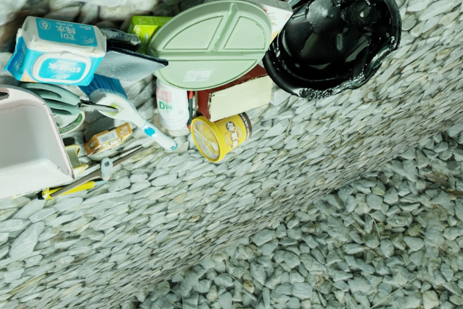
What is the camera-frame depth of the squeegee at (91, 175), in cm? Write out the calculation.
Edge pixels: (48, 197), (144, 147)
Actual size parallel to the image plane ~ 23.3 cm
Size in the image = sqrt((144 - 48)**2 + (197 - 147)**2) = 108 px
Focal length ~ 560 px
Depth = focal length * actual size / size in the image = 560 * 23.3 / 108 = 120.8 cm
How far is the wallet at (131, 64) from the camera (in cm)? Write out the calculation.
Edge pixels: (106, 50), (166, 65)
Actual size parallel to the image plane ~ 10.3 cm
Size in the image = sqrt((166 - 106)**2 + (65 - 50)**2) = 62 px
Depth = focal length * actual size / size in the image = 560 * 10.3 / 62 = 93.0 cm
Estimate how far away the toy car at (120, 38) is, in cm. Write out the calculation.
Edge pixels: (102, 34), (139, 39)
Actual size parallel to the image plane ~ 6.1 cm
Size in the image = sqrt((139 - 102)**2 + (39 - 34)**2) = 37 px
Depth = focal length * actual size / size in the image = 560 * 6.1 / 37 = 92.3 cm
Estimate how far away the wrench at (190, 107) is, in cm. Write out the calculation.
Edge pixels: (190, 90), (189, 128)
Actual size parallel to the image plane ~ 8.2 cm
Size in the image = sqrt((190 - 189)**2 + (128 - 90)**2) = 38 px
Depth = focal length * actual size / size in the image = 560 * 8.2 / 38 = 120.8 cm
